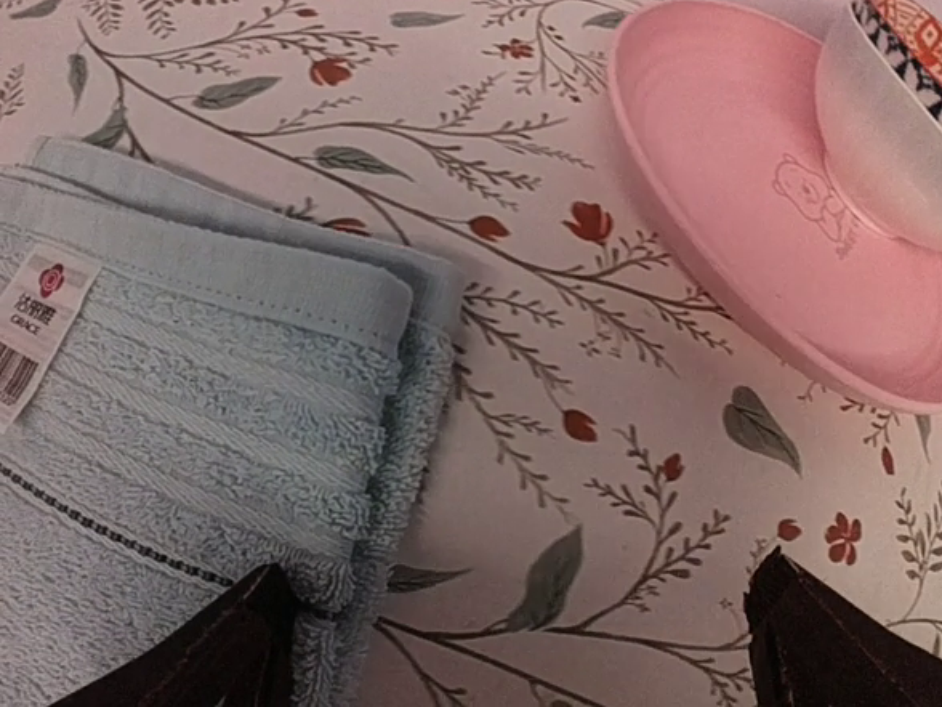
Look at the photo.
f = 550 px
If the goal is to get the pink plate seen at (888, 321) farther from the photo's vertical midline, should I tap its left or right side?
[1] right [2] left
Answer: [2] left
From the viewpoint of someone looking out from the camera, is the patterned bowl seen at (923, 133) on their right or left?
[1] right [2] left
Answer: [1] right
